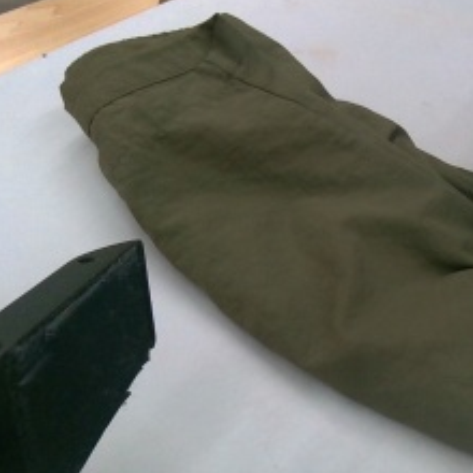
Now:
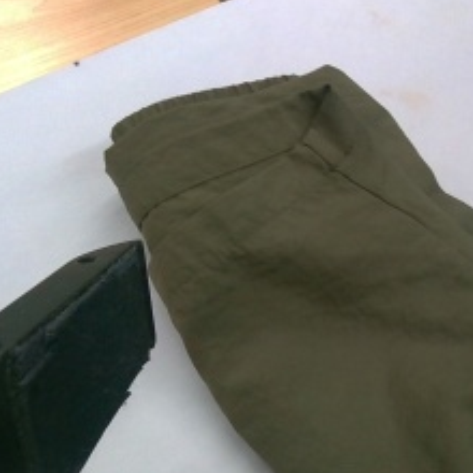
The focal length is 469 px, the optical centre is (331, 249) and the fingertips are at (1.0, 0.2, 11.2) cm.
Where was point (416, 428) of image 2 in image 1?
[314, 250]
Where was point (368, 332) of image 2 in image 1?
[270, 188]
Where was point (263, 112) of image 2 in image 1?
[174, 43]
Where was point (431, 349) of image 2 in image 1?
[321, 194]
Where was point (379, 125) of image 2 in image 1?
[273, 53]
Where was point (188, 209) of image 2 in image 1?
[120, 109]
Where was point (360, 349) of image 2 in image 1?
[265, 201]
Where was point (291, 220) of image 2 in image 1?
[201, 114]
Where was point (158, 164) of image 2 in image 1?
[96, 83]
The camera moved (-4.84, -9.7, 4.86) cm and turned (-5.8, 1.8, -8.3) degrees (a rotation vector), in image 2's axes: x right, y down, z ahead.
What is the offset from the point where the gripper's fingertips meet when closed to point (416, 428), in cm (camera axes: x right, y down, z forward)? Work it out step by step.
Match in image 1: (314, 250)
Lens distortion: small
Without the rotation = (314, 250) rotated by (5.8, -1.8, 8.3) degrees = (303, 199)
Parallax in y = 199 - 428 = -229 px
Pixels from centre = 199 - 249 = -50 px
Depth = (focal length × move down - pixels from centre × move ahead) / parallax = (469 × (-9.7) - (-50) × 4.86) / (-229) = (-4549.3 - (-243)) / (-229) = -4306.3 / (-229) = 18.8 cm
Right of the camera = (x - centre x) × depth / focal length = (416 - 331) × 18.8 / 469 = 3.4 cm
Down from the camera = (y - centre y) × depth / focal length = (428 - 249) × 18.8 / 469 = 7.2 cm
From the fingertips = (right, down, depth) - fingertips = (3.4, 7.2, 18.8) - (1.0, 0.2, 11.2) = (2.4, 7.0, 7.6) cm
Between the fingers? no
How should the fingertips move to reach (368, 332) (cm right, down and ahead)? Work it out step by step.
Match in image 1: (270, 188)
Lens distortion: small
Without the rotation = (270, 188) rotated by (5.8, -1.8, 8.3) degrees = (267, 129)
Parallax in y = 129 - 332 = -203 px
Pixels from centre = 129 - 249 = -120 px
Depth = (focal length × move down - pixels from centre × move ahead) / parallax = (469 × (-9.7) - (-120) × 4.86) / (-203) = (-4549.3 - (-583.2)) / (-203) = -3966.1 / (-203) = 19.5 cm
Right of the camera = (x - centre x) × depth / focal length = (368 - 331) × 19.5 / 469 = 1.5 cm
Down from the camera = (y - centre y) × depth / focal length = (332 - 249) × 19.5 / 469 = 3.5 cm
From the fingertips = (right, down, depth) - fingertips = (1.5, 3.5, 19.5) - (1.0, 0.2, 11.2) = (0.5, 3.3, 8.3) cm
Between the fingers? no
